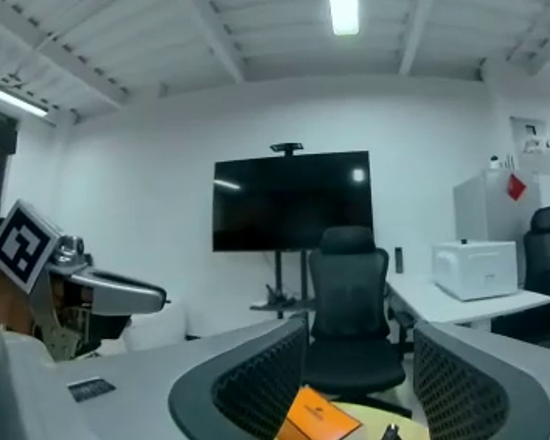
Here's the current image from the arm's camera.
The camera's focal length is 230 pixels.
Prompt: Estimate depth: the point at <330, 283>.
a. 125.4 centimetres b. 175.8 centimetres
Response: b.

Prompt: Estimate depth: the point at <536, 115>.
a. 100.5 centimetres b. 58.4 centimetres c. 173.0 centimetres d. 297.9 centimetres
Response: c.

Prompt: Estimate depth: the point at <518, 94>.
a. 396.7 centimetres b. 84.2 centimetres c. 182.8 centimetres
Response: c.

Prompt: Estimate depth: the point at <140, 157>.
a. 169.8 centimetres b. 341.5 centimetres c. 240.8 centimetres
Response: b.

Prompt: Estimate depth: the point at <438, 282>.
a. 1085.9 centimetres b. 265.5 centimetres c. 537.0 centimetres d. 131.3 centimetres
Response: d.

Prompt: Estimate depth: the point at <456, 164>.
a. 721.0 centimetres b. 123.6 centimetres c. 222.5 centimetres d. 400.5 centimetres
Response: c.

